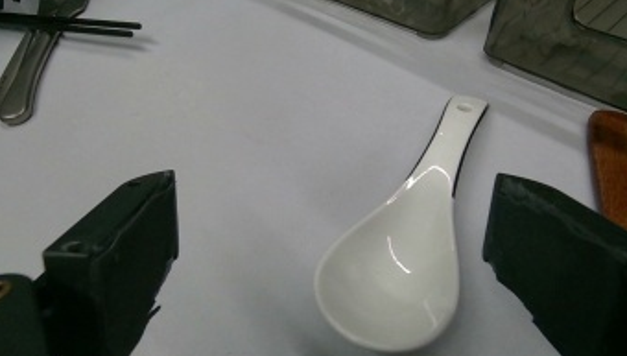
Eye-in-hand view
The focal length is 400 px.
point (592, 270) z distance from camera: 0.067 m
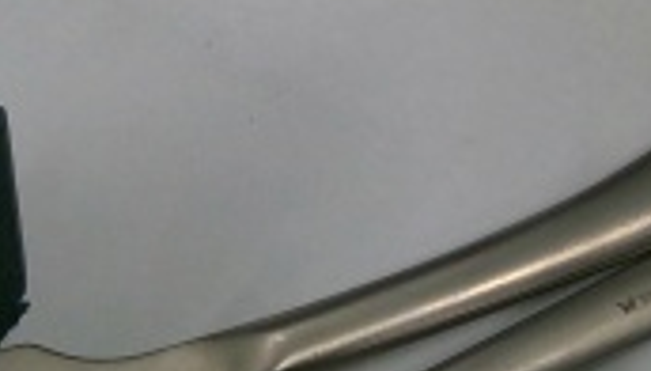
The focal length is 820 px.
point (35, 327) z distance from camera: 0.131 m
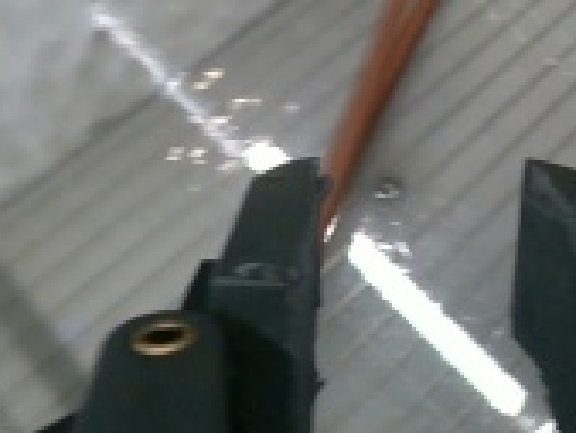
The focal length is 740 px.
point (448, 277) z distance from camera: 0.198 m
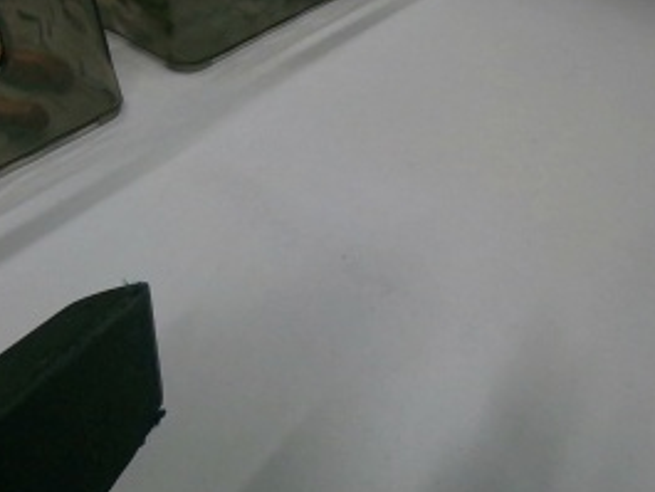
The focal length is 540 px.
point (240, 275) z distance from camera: 0.160 m
